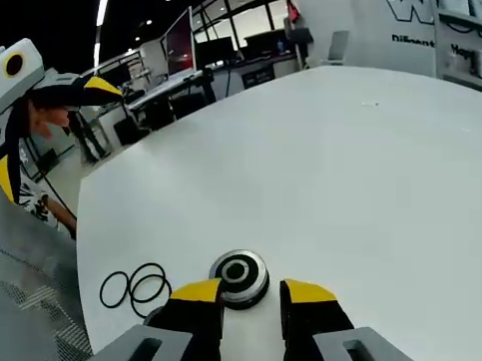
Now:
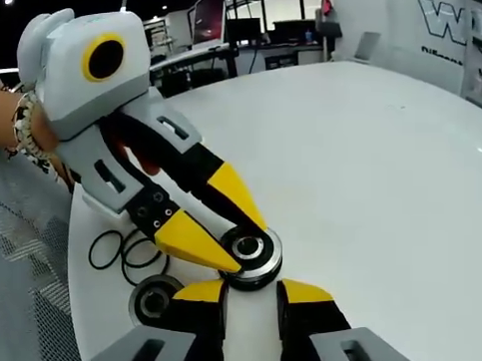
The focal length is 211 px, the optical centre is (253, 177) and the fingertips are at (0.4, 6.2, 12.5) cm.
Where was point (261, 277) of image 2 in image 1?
[251, 296]
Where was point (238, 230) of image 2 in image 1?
[226, 257]
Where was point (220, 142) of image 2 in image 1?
[206, 171]
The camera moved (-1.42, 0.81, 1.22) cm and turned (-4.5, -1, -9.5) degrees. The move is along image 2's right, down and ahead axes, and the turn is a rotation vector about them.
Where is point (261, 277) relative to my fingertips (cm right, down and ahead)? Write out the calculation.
Same point in image 1: (251, 296)
Lens distortion: too large to triangulate
Estimated depth: about 11.2 cm
Right of the camera: about 0.5 cm
Down from the camera: about 5.8 cm
From the fingertips = (right, down, depth) - fingertips = (0.5, 5.8, 11.2) - (0.4, 6.2, 12.5) = (0.1, -0.4, -1.3) cm
Between the fingers? yes
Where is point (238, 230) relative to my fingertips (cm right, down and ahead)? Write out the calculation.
Same point in image 1: (226, 257)
Lens distortion: too large to triangulate
Estimated depth: about 13.3 cm
Right of the camera: about -1.0 cm
Down from the camera: about 3.5 cm
From the fingertips = (right, down, depth) - fingertips = (-1.0, 3.5, 13.3) - (0.4, 6.2, 12.5) = (-1.4, -2.7, 0.8) cm
Between the fingers? no
